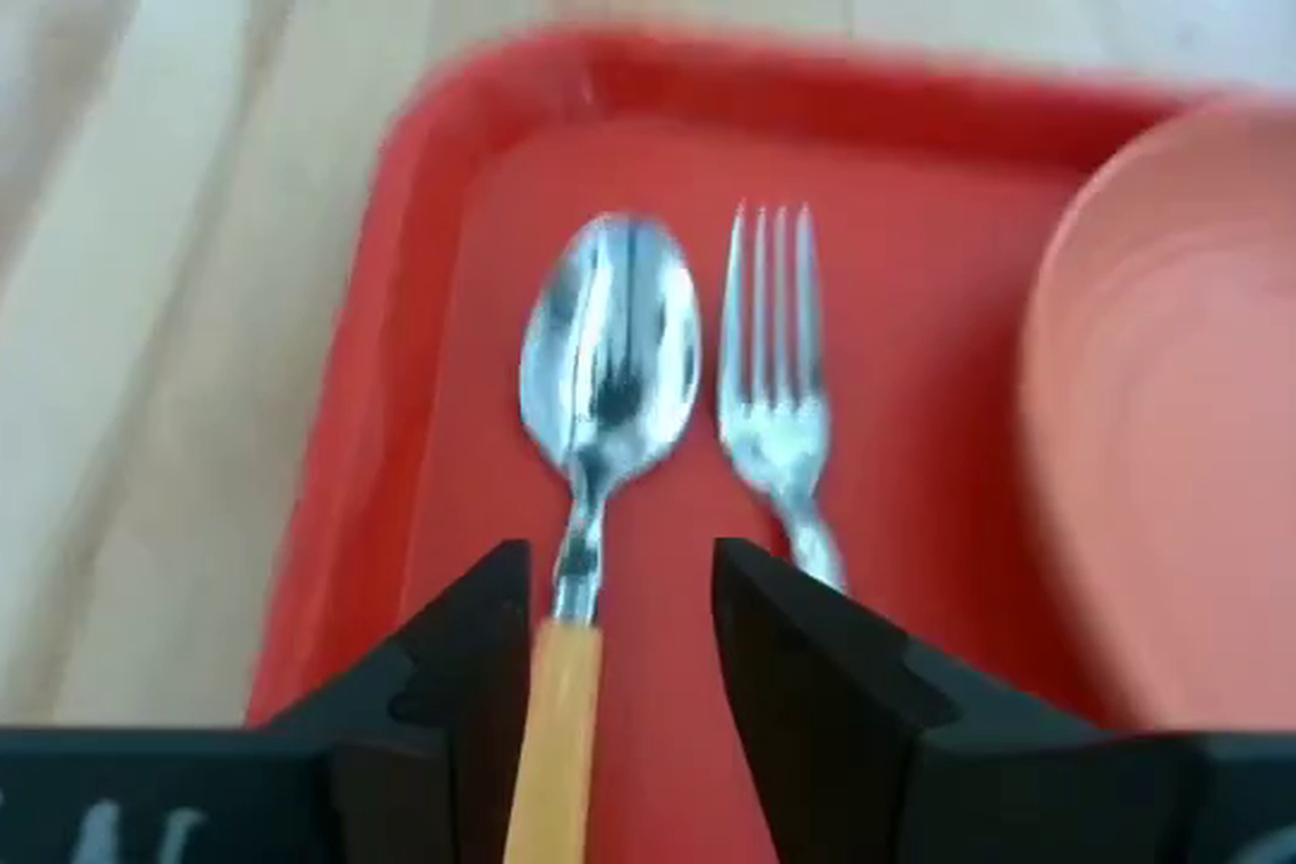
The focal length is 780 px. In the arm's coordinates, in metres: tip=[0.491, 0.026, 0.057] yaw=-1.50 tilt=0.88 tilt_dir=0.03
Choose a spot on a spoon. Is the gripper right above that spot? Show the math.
Spoon: pixel (608, 361)
Where the gripper would land: (587, 656)
Gap right in the picture ~ 0.005 m
Gap up in the picture ~ 0.064 m
Picture right, in the arm's axes = (cos(yaw), sin(yaw)) = (cos(-1.50), sin(-1.50)) = (0.071, -0.997)
Picture up, in the arm's axes = (-sin(yaw), cos(yaw)) = (0.997, 0.071)
Move = gap right * picture right + gap up * picture up = 0.005 * (0.071, -0.997) + 0.064 * (0.997, 0.071) = (0.064, 0.000) m
New position = tip + move = (0.491, 0.026) + (0.064, 0.000) = (0.555, 0.026) m
Length of the move = sqrt(0.064**2 + 0.000**2) = 0.064 m
Lined up (within 0.02 m)? 0.064 >= 0.02, so no
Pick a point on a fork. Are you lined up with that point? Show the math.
Fork: pixel (781, 382)
Where the gripper would land: (587, 656)
Gap right in the picture ~ 0.048 m
Gap up in the picture ~ 0.066 m
Picture right, in the arm's axes = (cos(yaw), sin(yaw)) = (cos(-1.50), sin(-1.50)) = (0.071, -0.997)
Picture up, in the arm's axes = (-sin(yaw), cos(yaw)) = (0.997, 0.071)
Move = gap right * picture right + gap up * picture up = 0.048 * (0.071, -0.997) + 0.066 * (0.997, 0.071) = (0.069, -0.043) m
New position = tip + move = (0.491, 0.026) + (0.069, -0.043) = (0.560, -0.017) m
Length of the move = sqrt(0.069**2 + (-0.043)**2) = 0.081 m
Lined up (within 0.02 m)? 0.081 >= 0.02, so no
